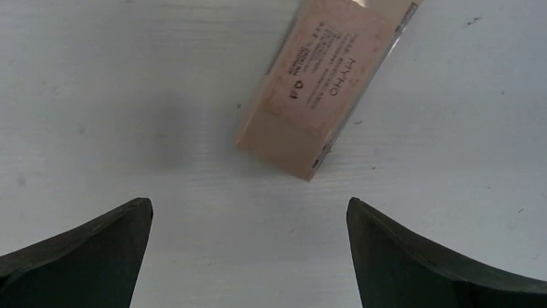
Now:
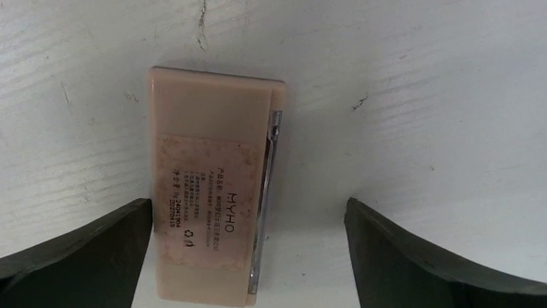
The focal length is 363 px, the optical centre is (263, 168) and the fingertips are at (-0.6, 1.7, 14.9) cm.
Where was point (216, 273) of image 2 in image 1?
[299, 134]
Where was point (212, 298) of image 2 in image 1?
[284, 161]
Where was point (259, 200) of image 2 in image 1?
[370, 74]
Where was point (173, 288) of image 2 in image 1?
[253, 138]
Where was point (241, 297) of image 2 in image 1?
[305, 168]
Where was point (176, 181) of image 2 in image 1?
[317, 32]
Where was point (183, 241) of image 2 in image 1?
[290, 91]
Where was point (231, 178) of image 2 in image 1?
[359, 45]
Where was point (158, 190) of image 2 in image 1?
[298, 33]
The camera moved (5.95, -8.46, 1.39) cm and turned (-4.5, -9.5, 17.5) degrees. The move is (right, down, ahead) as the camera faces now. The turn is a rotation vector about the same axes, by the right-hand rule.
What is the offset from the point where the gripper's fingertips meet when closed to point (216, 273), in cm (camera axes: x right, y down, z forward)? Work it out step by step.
In image 1: (299, 134)
Lens distortion: small
Corrected for the turn = (299, 134) rotated by (4.5, 9.5, -17.5) degrees = (344, 85)
Disparity in y = 85 - 273 = -188 px
Pixels from centre = 85 - 168 = -83 px
Depth = (focal length * move down - pixels from centre * move ahead) / disparity = (363 * (-8.46) - (-83) * 1.39) / (-188) = (-3070.98 - (-115.37)) / (-188) = -2955.61 / (-188) = 15.7 cm
Right of the camera = (x - centre x) * depth / focal length = (216 - 263) * 15.7 / 363 = -2.0 cm
Down from the camera = (y - centre y) * depth / focal length = (273 - 168) * 15.7 / 363 = 4.5 cm
Offset = (right, down, depth) - fingertips = (-2.0, 4.5, 15.7) - (-0.6, 1.7, 14.9) = (-1.4, 2.8, 0.8) cm
Between the fingers? no
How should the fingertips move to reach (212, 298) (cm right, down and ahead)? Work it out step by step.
In image 1: (284, 161)
Lens distortion: small
Corrected for the turn = (284, 161) rotated by (4.5, 9.5, -17.5) degrees = (337, 117)
Disparity in y = 117 - 298 = -181 px
Pixels from centre = 117 - 168 = -51 px
Depth = (focal length * move down - pixels from centre * move ahead) / disparity = (363 * (-8.46) - (-51) * 1.39) / (-181) = (-3070.98 - (-70.89)) / (-181) = -3000.09 / (-181) = 16.6 cm
Right of the camera = (x - centre x) * depth / focal length = (212 - 263) * 16.6 / 363 = -2.3 cm
Down from the camera = (y - centre y) * depth / focal length = (298 - 168) * 16.6 / 363 = 5.9 cm
Offset = (right, down, depth) - fingertips = (-2.3, 5.9, 16.6) - (-0.6, 1.7, 14.9) = (-1.7, 4.2, 1.7) cm
Between the fingers? no
